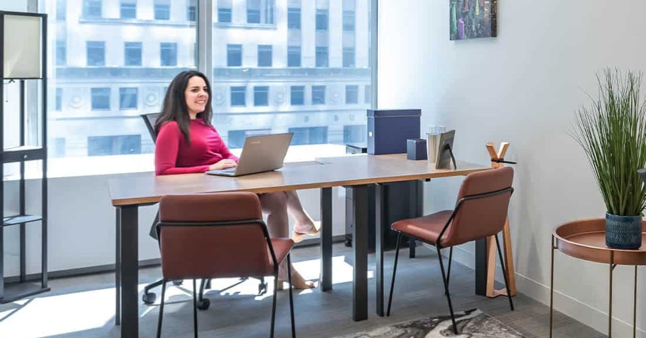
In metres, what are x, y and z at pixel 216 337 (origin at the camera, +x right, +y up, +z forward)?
(-0.52, -0.83, 3.11)

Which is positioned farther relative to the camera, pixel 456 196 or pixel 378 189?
pixel 456 196

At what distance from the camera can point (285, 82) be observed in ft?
16.1

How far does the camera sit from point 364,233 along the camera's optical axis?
3295 mm

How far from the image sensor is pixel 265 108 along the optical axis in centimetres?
485

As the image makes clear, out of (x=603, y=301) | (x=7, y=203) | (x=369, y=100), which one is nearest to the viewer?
(x=603, y=301)

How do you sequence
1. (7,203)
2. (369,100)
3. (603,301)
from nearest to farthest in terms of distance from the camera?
(603,301) → (7,203) → (369,100)

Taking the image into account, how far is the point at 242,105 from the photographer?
4773mm

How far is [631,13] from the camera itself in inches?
114

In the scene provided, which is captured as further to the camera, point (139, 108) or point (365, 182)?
point (139, 108)

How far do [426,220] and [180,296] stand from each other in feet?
4.87

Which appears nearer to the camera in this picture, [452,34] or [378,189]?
[378,189]

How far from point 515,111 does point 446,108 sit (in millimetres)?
685

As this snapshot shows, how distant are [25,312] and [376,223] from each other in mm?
1972

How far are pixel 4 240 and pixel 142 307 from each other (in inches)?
43.3

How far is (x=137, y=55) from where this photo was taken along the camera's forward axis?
14.3 feet

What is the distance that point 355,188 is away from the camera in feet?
10.6

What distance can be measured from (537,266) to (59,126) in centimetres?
312

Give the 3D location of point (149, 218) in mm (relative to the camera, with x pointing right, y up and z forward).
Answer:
(-1186, -336, 4348)

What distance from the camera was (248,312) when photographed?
11.3ft

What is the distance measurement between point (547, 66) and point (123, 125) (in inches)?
109

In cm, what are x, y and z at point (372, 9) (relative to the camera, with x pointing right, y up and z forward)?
(41, 131, 521)

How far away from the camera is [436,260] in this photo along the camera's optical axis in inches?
172
